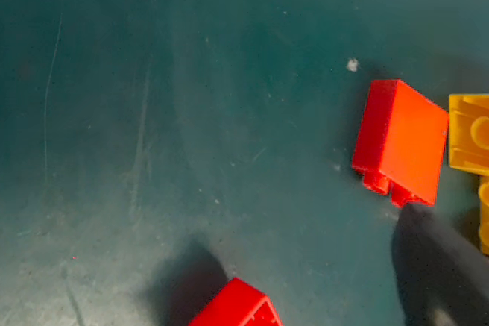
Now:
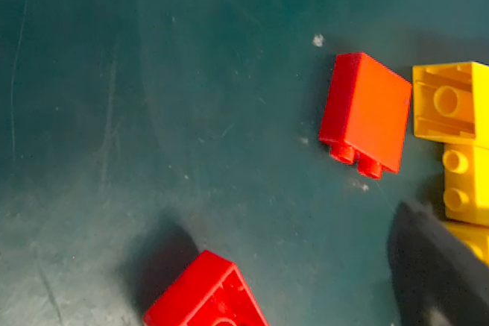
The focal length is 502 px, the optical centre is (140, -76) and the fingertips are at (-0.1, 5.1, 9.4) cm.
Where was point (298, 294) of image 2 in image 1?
out of view
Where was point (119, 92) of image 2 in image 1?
[151, 112]
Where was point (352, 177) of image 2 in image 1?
[386, 207]
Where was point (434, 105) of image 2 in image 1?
[472, 136]
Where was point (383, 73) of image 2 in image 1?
[419, 101]
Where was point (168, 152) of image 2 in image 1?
[198, 175]
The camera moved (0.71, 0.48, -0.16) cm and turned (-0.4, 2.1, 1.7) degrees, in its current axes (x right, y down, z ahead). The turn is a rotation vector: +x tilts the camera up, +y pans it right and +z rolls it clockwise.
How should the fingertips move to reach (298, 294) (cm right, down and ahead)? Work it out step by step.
In image 1: out of view, so can't triangulate
Estimated depth ≈ 19.6 cm
Right of the camera ≈ 6.2 cm
Down from the camera ≈ 13.4 cm
From the fingertips = (right, down, depth) − fingertips = (6.2, 13.4, 19.6) − (-0.1, 5.1, 9.4) = (6.3, 8.3, 10.2) cm
Between the fingers? no
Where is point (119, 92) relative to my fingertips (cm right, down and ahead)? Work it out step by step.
In image 1: (151, 112)
Lens distortion: small
Without the rotation = (151, 112) rotated by (0.4, -2.1, -1.7) degrees = (138, 108)
Disparity in x = 138 − 119 = 19 px
Pixels from centre = 138 − 140 = -2 px
Depth = (focal length × move right − pixels from centre × move ahead) / disparity = (502 × 0.71 − (-2) × (-0.16)) / 19 = (356.42 − 0.32) / 19 = 356.1 / 19 = 18.7 cm
Right of the camera ≈ -0.8 cm
Down from the camera ≈ 5.8 cm
From the fingertips = (right, down, depth) − fingertips = (-0.8, 5.8, 18.7) − (-0.1, 5.1, 9.4) = (-0.7, 0.7, 9.3) cm
Between the fingers? no
